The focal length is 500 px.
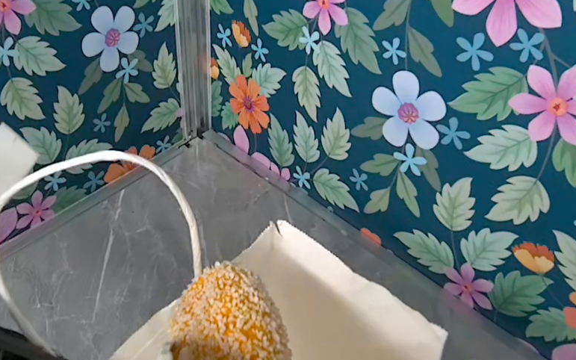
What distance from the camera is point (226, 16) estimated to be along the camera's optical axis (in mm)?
698

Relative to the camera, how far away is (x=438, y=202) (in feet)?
2.003

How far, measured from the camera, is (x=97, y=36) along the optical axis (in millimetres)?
633

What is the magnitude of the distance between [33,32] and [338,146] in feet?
1.321

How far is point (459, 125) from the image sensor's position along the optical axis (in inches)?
21.75

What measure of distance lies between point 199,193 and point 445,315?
1.155ft

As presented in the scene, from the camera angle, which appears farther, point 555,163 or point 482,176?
point 482,176

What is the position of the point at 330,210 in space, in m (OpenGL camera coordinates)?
(0.057, -0.040, -0.731)

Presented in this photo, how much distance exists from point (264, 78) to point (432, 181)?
10.16 inches

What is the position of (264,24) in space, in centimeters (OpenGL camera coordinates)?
(-3.3, 19.3, -65.9)

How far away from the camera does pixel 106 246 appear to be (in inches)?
25.13

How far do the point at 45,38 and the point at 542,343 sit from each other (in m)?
0.661

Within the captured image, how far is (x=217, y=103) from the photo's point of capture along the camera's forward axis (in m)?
0.800

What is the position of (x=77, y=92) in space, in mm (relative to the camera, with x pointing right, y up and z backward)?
(-286, 112, -645)

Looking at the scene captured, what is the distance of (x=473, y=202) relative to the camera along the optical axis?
58.3cm

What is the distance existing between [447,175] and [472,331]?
0.168 m

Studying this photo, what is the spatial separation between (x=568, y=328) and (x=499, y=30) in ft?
0.995

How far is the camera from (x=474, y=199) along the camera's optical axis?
581 mm

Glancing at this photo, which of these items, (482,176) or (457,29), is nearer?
(457,29)

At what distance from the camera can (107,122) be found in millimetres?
709
